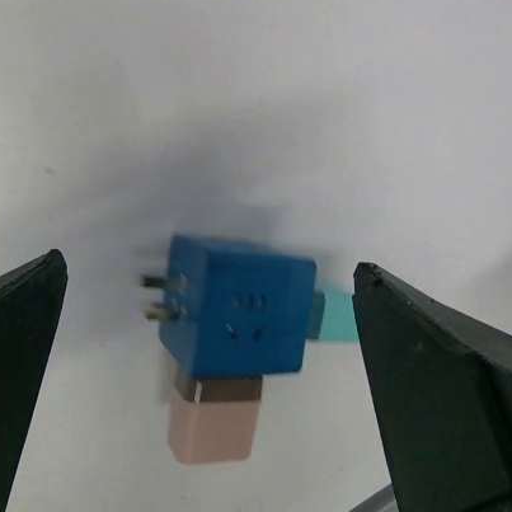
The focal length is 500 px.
If every pixel's x is replaced by image width minus x, does the teal plug at 336,315 then sit to the right or left of the pink plug at 214,423? Format: JSON
Answer: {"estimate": "left"}
If the robot turns its camera a little to the left, does the teal plug at 336,315 move toward the middle of the view? Format: JSON
Answer: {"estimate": "no"}
